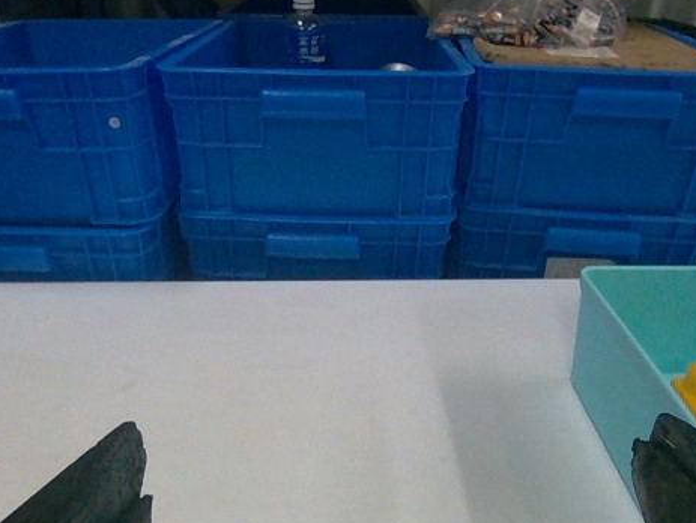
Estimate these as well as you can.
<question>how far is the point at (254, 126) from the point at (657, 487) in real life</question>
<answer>58.0 centimetres.</answer>
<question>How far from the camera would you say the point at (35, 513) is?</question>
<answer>7.5 centimetres.</answer>
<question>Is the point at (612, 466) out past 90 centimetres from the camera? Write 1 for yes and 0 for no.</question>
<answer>0</answer>
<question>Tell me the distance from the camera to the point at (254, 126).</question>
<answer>62.9 centimetres.</answer>
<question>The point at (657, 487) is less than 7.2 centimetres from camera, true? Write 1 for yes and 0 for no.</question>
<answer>0</answer>
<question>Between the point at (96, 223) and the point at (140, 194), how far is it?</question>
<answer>5.7 centimetres.</answer>
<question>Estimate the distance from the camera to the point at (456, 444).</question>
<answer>43.7 centimetres.</answer>
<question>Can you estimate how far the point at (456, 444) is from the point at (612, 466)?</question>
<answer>10.8 centimetres.</answer>
